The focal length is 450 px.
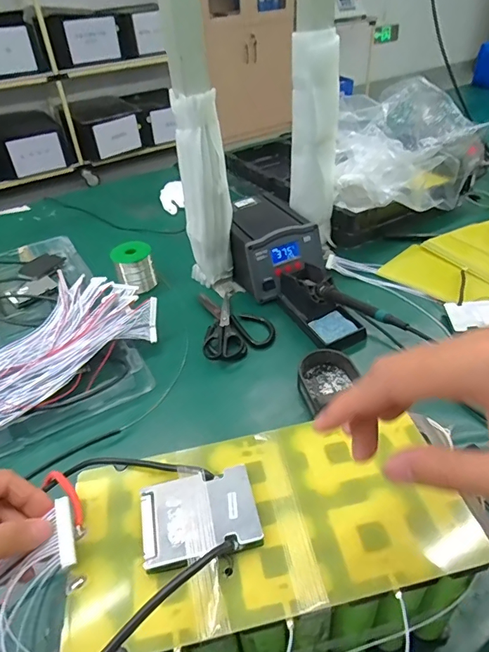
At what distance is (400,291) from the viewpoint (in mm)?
736

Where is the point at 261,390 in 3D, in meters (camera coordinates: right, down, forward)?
(0.024, 0.089, 0.619)

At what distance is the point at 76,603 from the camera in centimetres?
28.9

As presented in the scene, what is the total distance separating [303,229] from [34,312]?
1.514ft

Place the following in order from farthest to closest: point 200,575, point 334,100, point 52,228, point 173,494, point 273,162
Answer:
point 273,162 → point 52,228 → point 334,100 → point 173,494 → point 200,575

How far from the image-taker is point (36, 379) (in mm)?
586

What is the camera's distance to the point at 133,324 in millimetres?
670

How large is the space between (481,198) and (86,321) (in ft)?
2.90

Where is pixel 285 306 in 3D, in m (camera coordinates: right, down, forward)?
(0.066, -0.031, 0.725)

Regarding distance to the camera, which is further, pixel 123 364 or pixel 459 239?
pixel 459 239

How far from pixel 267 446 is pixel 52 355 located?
37.1 centimetres

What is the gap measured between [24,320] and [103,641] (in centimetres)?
56.9

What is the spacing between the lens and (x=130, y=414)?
59.5 centimetres

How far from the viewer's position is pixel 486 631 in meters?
0.38

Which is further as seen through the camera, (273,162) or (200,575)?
(273,162)

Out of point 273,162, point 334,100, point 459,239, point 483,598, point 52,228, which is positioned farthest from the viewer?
point 273,162

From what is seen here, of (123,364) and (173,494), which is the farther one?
(123,364)

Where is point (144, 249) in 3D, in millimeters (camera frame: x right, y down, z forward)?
(-175, -133, 793)

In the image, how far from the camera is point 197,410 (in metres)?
0.60

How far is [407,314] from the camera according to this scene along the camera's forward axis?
2.316 ft

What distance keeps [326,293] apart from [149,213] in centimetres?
57.3

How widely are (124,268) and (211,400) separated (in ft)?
0.99

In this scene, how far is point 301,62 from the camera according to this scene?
2.222 ft
